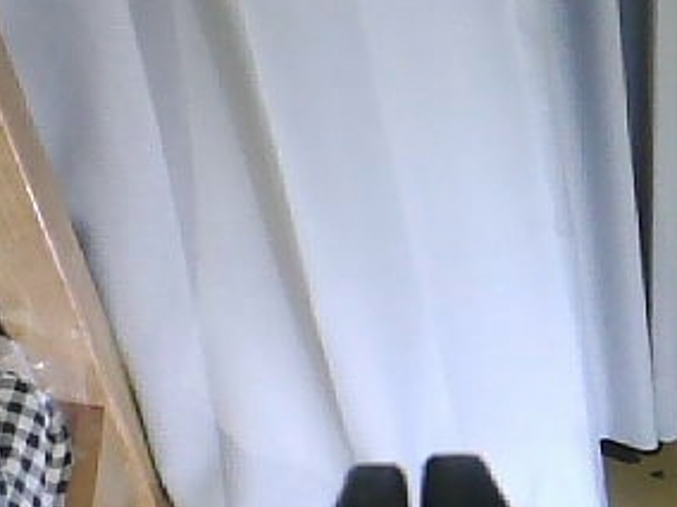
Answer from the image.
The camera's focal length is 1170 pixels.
### Who's farther from the camera here, pixel <342, 303> or pixel <3, 158>?
pixel <342, 303>

### Who's farther from the camera here, pixel <129, 67> or pixel <613, 279>?
pixel <613, 279>

### Tell me how far it is between pixel <394, 167> and pixel <129, 67>. Use cm. Digits only.
22.9

### Based on this photo, what's the distance between pixel <613, 279> and pixel <342, 303>? Use cm. Digits only.
35.7

